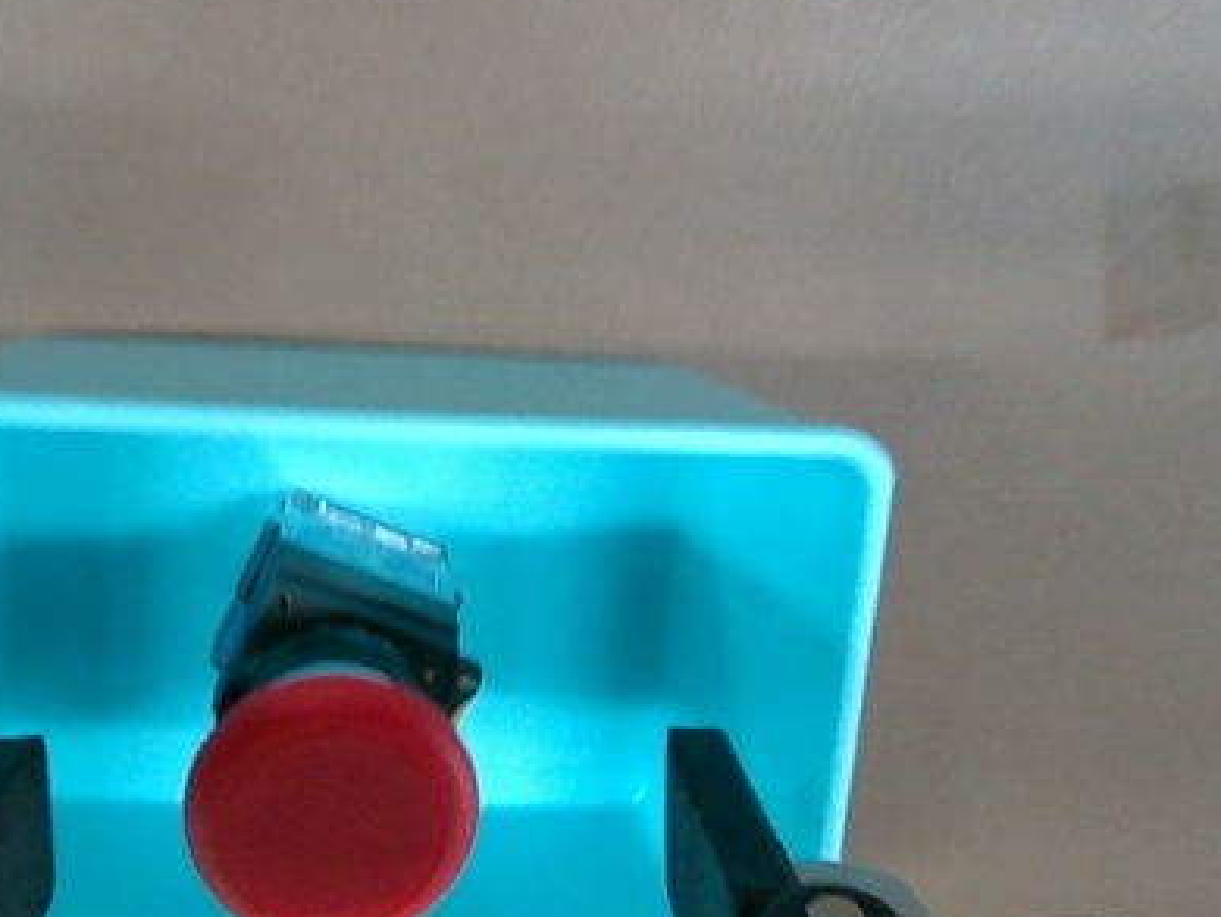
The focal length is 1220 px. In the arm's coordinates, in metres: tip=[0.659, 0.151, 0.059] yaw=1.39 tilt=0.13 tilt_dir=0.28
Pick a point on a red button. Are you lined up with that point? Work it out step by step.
Red button: at (330, 812)
Where the gripper would land: (362, 775)
Gap right in the image ≈ -0.004 m
Gap up in the image ≈ 0.003 m
Image right, in the arm's axes = (cos(yaw), sin(yaw)) = (cos(1.39), sin(1.39)) = (0.180, 0.984)
Image up, in the arm's axes = (-sin(yaw), cos(yaw)) = (-0.984, 0.180)
Move = gap right * image right + gap up * image up = -0.004 * (0.180, 0.984) + 0.003 * (-0.984, 0.180) = (-0.004, -0.003) m
Target = tip + move = (0.659, 0.151) + (-0.004, -0.003) = (0.655, 0.148) m
Length of the move = sqrt((-0.004)^2 + (-0.003)^2) = 0.005 m
Lined up (within 0.02 m)? 0.005 < 0.02, so yes
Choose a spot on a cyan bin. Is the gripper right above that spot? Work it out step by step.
Cyan bin: at (336, 414)
Where the gripper would land: (362, 775)
Gap right in the image ≈ -0.002 m
Gap up in the image ≈ 0.050 m
Image right, in the arm's axes = (cos(yaw), sin(yaw)) = (cos(1.39), sin(1.39)) = (0.180, 0.984)
Image up, in the arm's axes = (-sin(yaw), cos(yaw)) = (-0.984, 0.180)
Move = gap right * image right + gap up * image up = -0.002 * (0.180, 0.984) + 0.050 * (-0.984, 0.180) = (-0.050, 0.007) m
Target = tip + move = (0.659, 0.151) + (-0.050, 0.007) = (0.609, 0.158) m
Length of the move = sqrt((-0.050)^2 + 0.007^2) = 0.050 m
Lined up (within 0.02 m)? 0.050 >= 0.02, so no
